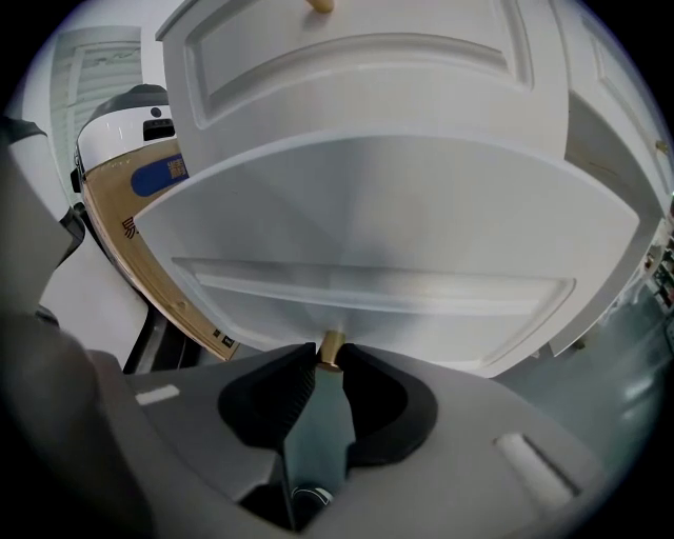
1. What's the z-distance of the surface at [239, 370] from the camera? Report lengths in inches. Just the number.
2.3
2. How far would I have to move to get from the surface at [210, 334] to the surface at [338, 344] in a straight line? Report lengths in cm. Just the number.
51.7
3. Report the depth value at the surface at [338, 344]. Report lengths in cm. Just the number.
10.4
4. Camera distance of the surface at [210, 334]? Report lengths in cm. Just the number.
40.2
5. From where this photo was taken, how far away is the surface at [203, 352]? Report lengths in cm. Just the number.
48.2
